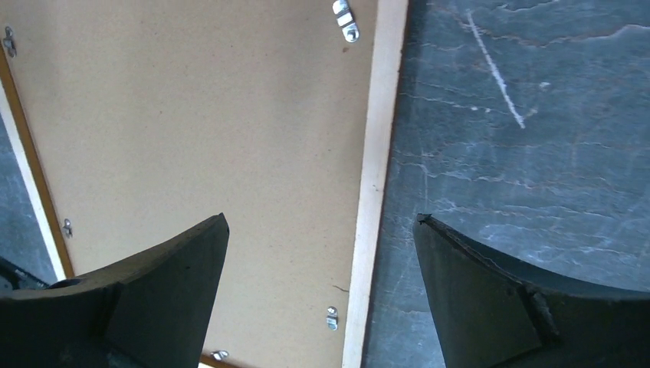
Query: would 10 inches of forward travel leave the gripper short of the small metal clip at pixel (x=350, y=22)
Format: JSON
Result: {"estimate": false}
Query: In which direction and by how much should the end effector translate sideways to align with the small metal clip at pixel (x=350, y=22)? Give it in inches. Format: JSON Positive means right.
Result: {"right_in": 0.7}
